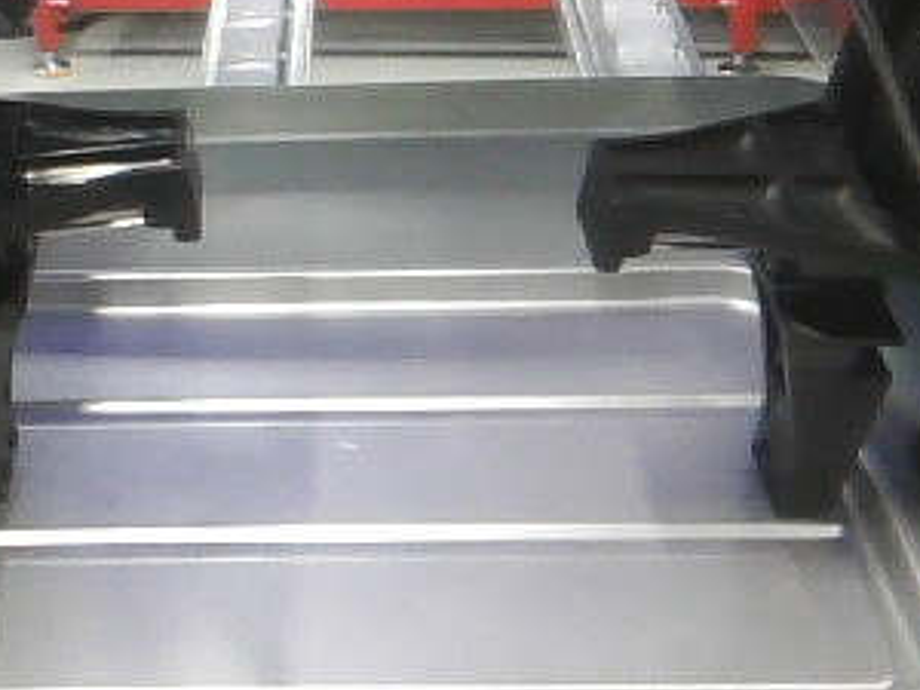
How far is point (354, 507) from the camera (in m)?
0.348
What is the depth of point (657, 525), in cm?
34.3
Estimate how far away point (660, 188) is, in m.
0.287
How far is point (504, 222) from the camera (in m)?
0.451
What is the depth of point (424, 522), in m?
0.344
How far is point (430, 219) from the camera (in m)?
0.453
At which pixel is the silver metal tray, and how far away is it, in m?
(216, 486), 0.356 m
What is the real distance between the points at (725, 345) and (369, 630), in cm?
13.4
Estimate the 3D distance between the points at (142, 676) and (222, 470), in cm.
6.4
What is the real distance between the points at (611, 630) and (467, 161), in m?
0.200
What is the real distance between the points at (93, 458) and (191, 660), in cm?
6.9
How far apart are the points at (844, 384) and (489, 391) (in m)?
0.095
